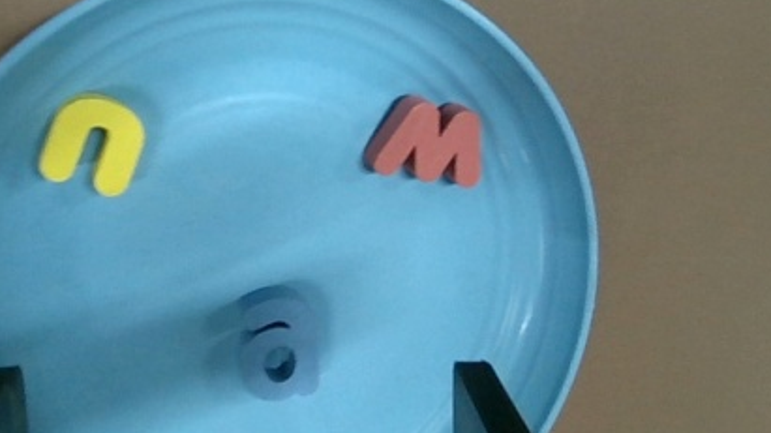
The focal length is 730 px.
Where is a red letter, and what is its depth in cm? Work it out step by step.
Position in the image: (424, 135)
Opposite edges: (378, 131), (480, 149)
Size in pixels = √((480 - 378)² + (149 - 131)²) = 104 px
Actual size ≈ 3.2 cm
Depth = focal length · actual size / size in pixels = 730 · 3.2 / 104 = 22.5 cm
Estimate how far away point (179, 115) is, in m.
0.200
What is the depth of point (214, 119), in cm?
20.3
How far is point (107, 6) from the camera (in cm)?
17.1
